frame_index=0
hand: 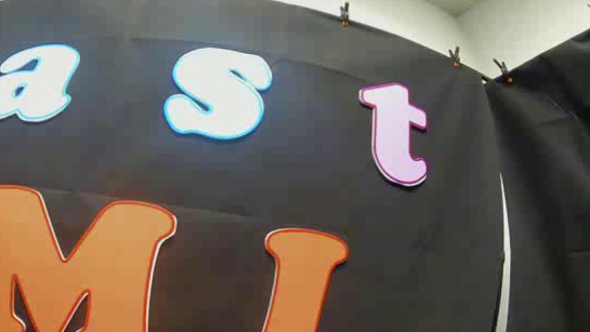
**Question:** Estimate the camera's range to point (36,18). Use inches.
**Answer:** 22.3 in

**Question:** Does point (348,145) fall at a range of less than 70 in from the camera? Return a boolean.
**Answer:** true

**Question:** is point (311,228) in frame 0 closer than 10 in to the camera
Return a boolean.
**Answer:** false

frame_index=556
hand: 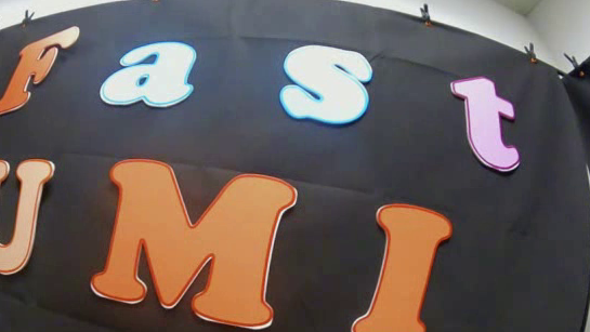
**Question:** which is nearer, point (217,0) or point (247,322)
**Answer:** point (247,322)

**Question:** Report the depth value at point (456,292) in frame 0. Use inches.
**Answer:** 28.3 in

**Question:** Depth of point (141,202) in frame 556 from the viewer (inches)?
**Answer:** 22.8 in

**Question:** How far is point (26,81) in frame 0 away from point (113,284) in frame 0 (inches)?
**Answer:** 19.0 in

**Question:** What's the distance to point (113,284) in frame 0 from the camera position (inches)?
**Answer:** 17.8 in

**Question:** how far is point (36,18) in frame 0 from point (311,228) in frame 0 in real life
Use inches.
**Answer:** 31.3 in

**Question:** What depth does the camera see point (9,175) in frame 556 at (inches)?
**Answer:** 23.4 in

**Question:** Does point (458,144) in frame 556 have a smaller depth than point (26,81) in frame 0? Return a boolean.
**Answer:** false

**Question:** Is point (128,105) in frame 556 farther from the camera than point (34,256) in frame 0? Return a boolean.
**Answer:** true

